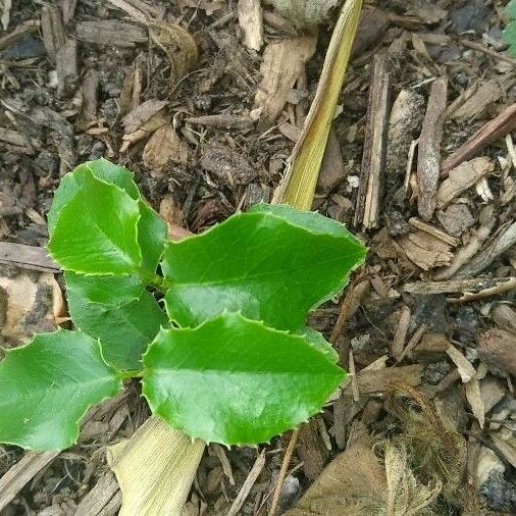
Edge to edge, how wide is the green leaf at (235, 380)?
(a) 6 centimetres
(b) 3 centimetres
Answer: (b) 3 centimetres
How far away does the holly-like leaf at (259, 266) sit from the point where this was shot?
(a) 53 centimetres
(b) 28 centimetres
Answer: (b) 28 centimetres
Determine whether the weathered wood piece at (374, 146) or the green leaf at (235, 380) is closer to the camera.
(a) the green leaf
(b) the weathered wood piece
Answer: (a) the green leaf
What gripper opening do I need for the holly-like leaf at (259, 266)?
(a) 3 centimetres
(b) 6 centimetres
Answer: (a) 3 centimetres
